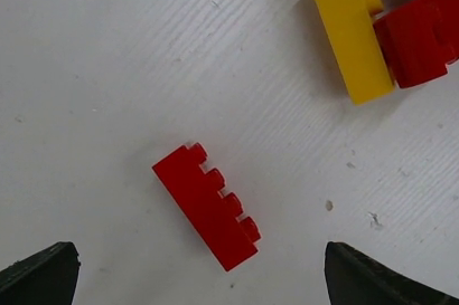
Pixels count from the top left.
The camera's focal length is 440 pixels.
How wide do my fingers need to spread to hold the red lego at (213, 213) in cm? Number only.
2
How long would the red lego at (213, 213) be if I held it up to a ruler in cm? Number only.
6
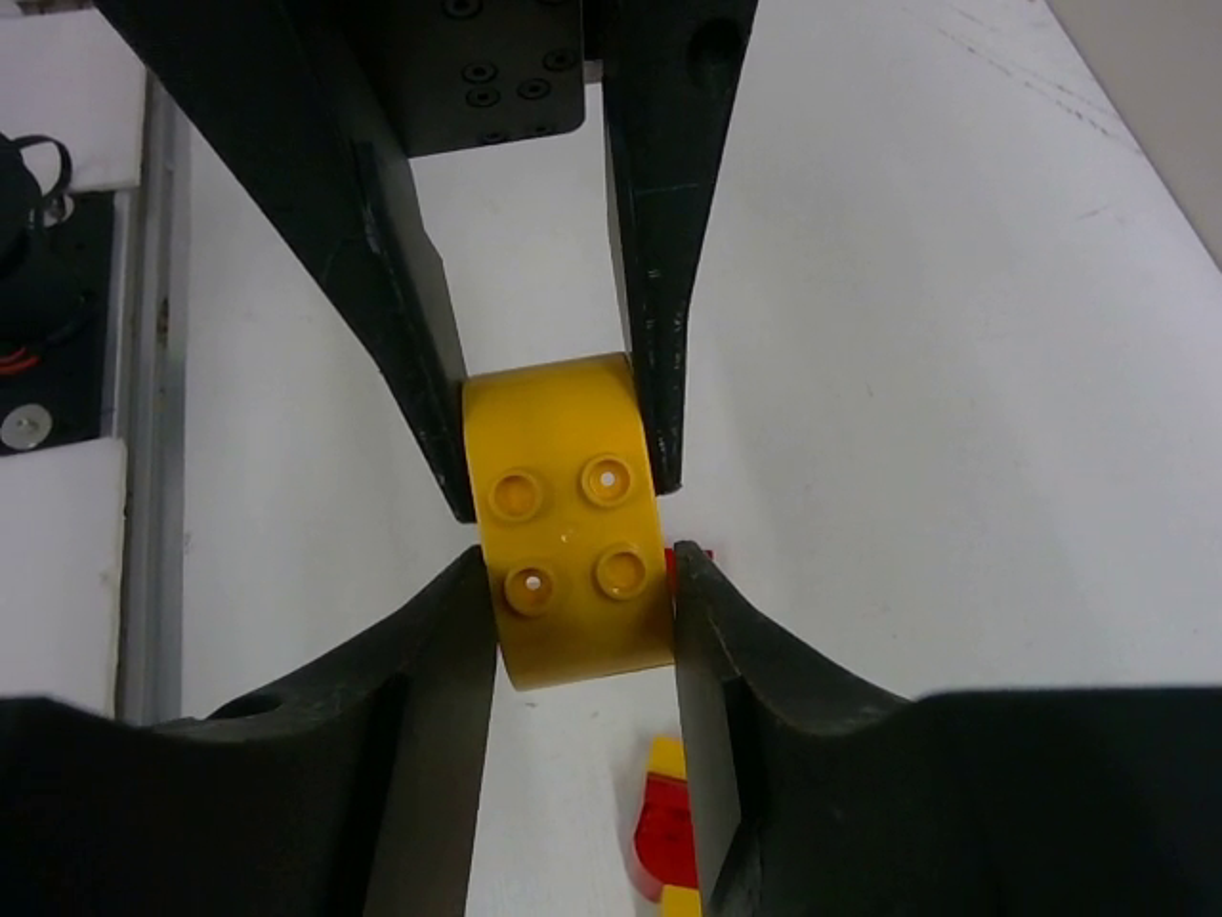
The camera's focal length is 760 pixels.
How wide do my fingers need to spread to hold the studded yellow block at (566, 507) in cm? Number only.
3
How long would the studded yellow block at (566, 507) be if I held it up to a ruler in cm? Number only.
6
